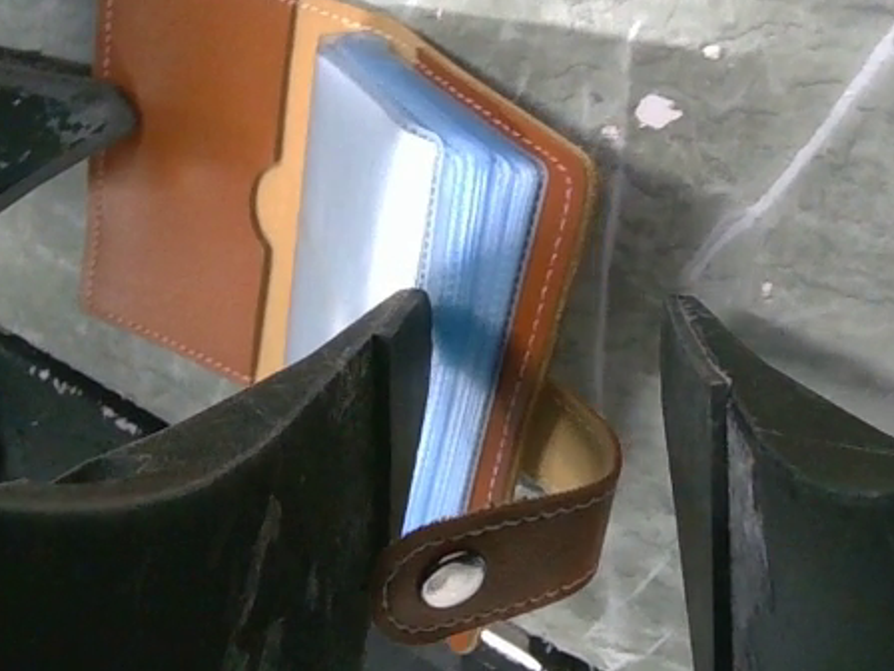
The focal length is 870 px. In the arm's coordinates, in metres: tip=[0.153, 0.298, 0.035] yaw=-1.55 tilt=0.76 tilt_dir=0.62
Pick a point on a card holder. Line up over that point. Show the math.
Card holder: pixel (212, 30)
Going straight down, the gripper lands at: (547, 315)
Gap right in the picture ≈ -0.100 m
Gap up in the picture ≈ 0.045 m
Picture right, in the arm's axes = (cos(yaw), sin(yaw)) = (cos(-1.55), sin(-1.55)) = (0.021, -1.000)
Picture up, in the arm's axes = (-sin(yaw), cos(yaw)) = (1.000, 0.021)
Move = gap right × picture right + gap up × picture up = -0.100 × (0.021, -1.000) + 0.045 × (1.000, 0.021) = (0.043, 0.101) m
New position = tip + move = (0.153, 0.298) + (0.043, 0.101) = (0.196, 0.399) m
Distance to move = √(0.043² + 0.101²) = 0.110 m
Lined up to begin with (within 0.02 m)? 0.110 ≥ 0.02, so no
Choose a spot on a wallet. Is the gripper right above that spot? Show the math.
Wallet: pixel (330, 176)
Going straight down, the gripper lands at: (547, 315)
Gap right in the picture ≈ -0.054 m
Gap up in the picture ≈ 0.018 m
Picture right, in the arm's axes = (cos(yaw), sin(yaw)) = (cos(-1.55), sin(-1.55)) = (0.021, -1.000)
Picture up, in the arm's axes = (-sin(yaw), cos(yaw)) = (1.000, 0.021)
Move = gap right × picture right + gap up × picture up = -0.054 × (0.021, -1.000) + 0.018 × (1.000, 0.021) = (0.017, 0.054) m
New position = tip + move = (0.153, 0.298) + (0.017, 0.054) = (0.170, 0.352) m
Distance to move = √(0.017² + 0.054²) = 0.057 m
Lined up (within 0.02 m)? 0.057 ≥ 0.02, so no
